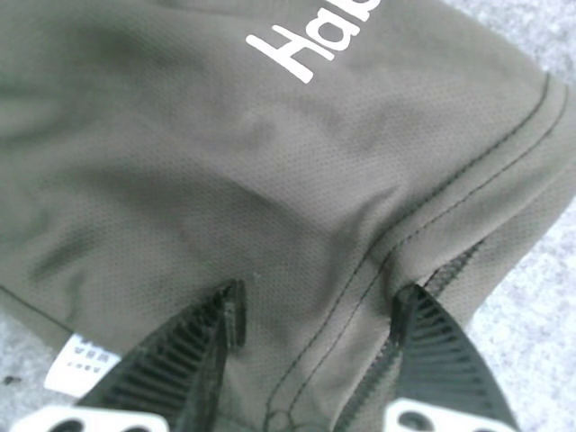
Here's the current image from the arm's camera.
The spot at pixel (x=13, y=58) is how far from the camera (centimetres)? Digits only.
Answer:
13.7
From the camera, how far is the spot at pixel (x=191, y=17) (centimetres)? Digits only.
Answer:
12.6
Please report the distance between the lens and the spot at pixel (x=489, y=81). (in centimetres) Digits only.
Answer:
14.1
The spot at pixel (x=50, y=72) is how far from the camera (centimetres)? Digits only.
Answer:
13.8
Along the viewing direction, how far away is the spot at pixel (x=560, y=245) (centimetres)? Digits only.
Answer:
13.6
